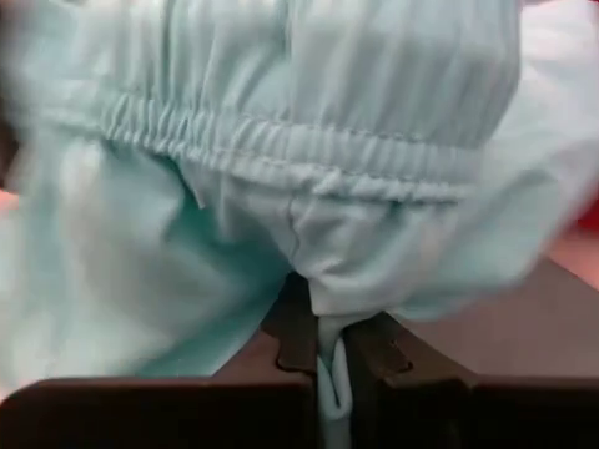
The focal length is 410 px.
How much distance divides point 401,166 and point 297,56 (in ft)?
0.092

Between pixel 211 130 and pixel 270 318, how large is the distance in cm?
3.9

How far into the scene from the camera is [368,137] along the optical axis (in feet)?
0.249

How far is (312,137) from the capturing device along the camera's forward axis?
0.075 metres

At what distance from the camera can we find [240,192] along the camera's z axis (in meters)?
0.081

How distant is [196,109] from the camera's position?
79mm

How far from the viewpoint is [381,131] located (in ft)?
0.251

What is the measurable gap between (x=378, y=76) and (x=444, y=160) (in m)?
0.023

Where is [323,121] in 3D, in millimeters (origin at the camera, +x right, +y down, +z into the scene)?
(4, -19, 75)

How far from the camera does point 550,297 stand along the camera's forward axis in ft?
1.106

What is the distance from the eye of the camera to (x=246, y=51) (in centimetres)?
7.3

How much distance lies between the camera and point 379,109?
0.244 ft

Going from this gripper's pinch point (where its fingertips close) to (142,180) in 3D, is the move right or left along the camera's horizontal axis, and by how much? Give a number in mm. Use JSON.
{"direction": "left", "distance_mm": 42}

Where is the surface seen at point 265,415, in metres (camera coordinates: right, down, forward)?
(-0.003, 0.016, 0.034)

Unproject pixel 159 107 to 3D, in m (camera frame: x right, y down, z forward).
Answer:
(-0.029, -0.024, 0.082)

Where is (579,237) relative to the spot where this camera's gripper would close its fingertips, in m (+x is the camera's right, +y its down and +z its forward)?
(0.243, -0.007, 0.256)

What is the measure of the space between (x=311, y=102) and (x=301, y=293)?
0.041 m

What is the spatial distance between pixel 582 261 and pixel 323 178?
366mm

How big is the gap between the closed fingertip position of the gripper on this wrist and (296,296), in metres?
0.022

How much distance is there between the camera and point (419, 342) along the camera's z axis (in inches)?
2.73

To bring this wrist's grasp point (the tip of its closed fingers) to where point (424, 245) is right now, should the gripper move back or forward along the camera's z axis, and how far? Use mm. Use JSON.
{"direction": "back", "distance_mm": 28}

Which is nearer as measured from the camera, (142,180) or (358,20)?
(358,20)
